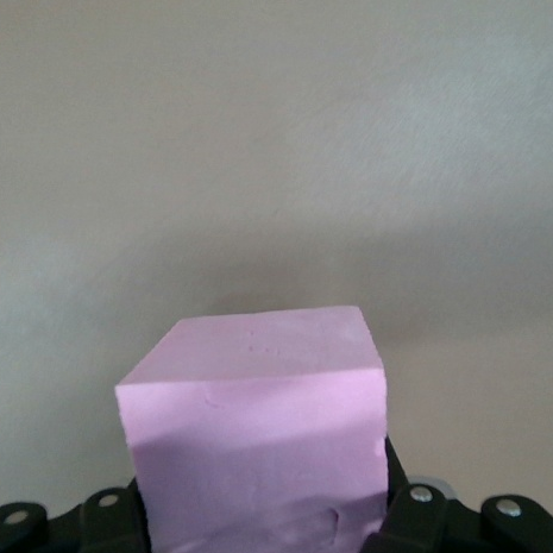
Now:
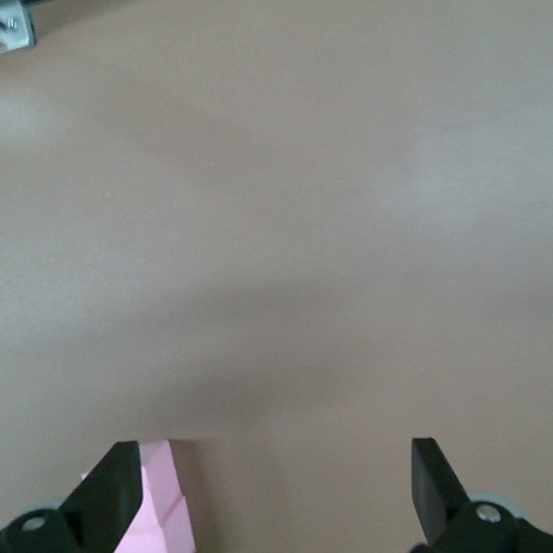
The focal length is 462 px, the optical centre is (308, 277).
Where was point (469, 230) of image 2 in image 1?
[391, 275]
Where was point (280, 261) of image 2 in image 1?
[100, 372]
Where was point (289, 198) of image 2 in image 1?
[92, 271]
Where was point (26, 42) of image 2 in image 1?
out of view
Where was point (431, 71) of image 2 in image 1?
[281, 19]
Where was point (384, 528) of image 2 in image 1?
out of view
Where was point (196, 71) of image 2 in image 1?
out of view
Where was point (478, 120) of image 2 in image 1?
[376, 91]
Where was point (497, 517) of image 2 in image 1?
on the gripper
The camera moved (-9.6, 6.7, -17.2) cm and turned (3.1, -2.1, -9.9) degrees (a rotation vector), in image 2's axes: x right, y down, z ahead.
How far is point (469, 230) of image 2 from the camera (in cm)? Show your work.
In image 1: (391, 275)
Lens distortion: small
With the camera's turn undone = (391, 275) rotated by (-3.1, 2.1, 9.9) degrees = (406, 316)
Parallax in y = 316 - 230 = 86 px
Pixels from centre = 316 - 277 = 39 px
Depth = (focal length * move down - pixels from centre * move ahead) / parallax = (462 * 6.7 - 39 * (-17.2)) / 86 = (3095.4 - (-670.8)) / 86 = 3766.2 / 86 = 43.8 cm
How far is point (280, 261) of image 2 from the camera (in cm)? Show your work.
In image 1: (100, 372)
Lens distortion: small
With the camera's turn undone = (100, 372) rotated by (-3.1, 2.1, 9.9) degrees = (103, 361)
Parallax in x = 103 - 280 = -177 px
Pixels from centre = 103 - 308 = -205 px
Depth = (focal length * move right - pixels from centre * move ahead) / parallax = (462 * (-9.6) - (-205) * (-17.2)) / (-177) = (-4435.2 - 3526) / (-177) = -7961.2 / (-177) = 45.0 cm
